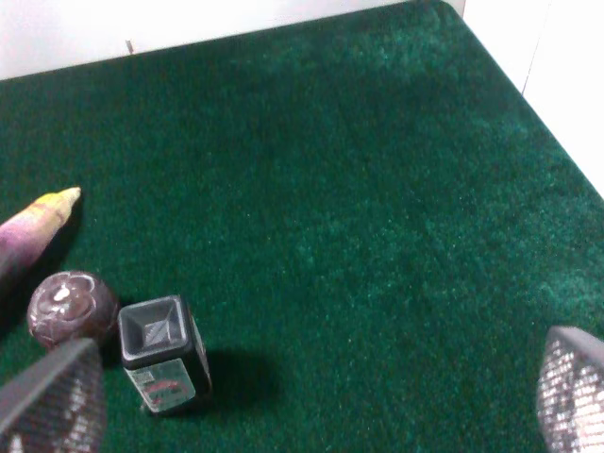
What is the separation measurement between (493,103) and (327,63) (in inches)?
6.89

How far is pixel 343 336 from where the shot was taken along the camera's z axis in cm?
40.6

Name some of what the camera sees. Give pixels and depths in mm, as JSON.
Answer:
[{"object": "small boxy container", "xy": [162, 354], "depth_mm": 324}]

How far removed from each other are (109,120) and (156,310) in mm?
296

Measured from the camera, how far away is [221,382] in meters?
0.390

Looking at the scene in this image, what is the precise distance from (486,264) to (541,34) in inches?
9.96

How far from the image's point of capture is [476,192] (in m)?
0.484

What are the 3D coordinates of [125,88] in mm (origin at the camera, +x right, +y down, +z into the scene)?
(-182, -148, 599)

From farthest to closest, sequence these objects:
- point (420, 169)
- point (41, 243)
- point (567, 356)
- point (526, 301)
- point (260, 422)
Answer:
1. point (420, 169)
2. point (41, 243)
3. point (526, 301)
4. point (260, 422)
5. point (567, 356)

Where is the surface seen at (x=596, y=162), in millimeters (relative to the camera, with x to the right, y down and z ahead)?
(255, -58, 493)

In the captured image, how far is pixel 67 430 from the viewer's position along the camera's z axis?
9.5 cm

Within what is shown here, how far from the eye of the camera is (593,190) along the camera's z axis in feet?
1.569

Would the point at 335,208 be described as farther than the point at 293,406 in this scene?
Yes

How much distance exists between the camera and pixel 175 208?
0.491 meters

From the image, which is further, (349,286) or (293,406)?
(349,286)

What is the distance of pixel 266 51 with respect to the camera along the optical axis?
62.5 centimetres

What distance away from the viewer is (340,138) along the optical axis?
53.4cm

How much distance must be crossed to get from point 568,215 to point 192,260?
0.304 metres
